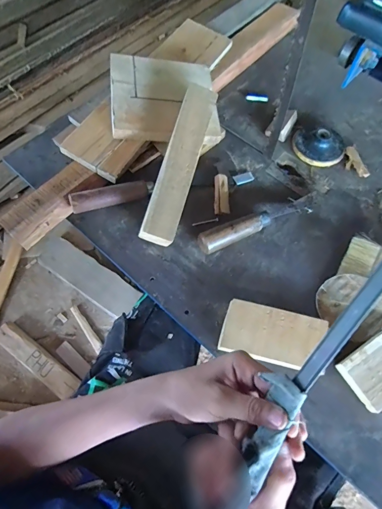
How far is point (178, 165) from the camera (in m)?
0.466
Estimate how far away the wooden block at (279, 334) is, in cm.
43.2
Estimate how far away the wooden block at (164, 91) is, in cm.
54.2
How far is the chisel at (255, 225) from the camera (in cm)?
50.5
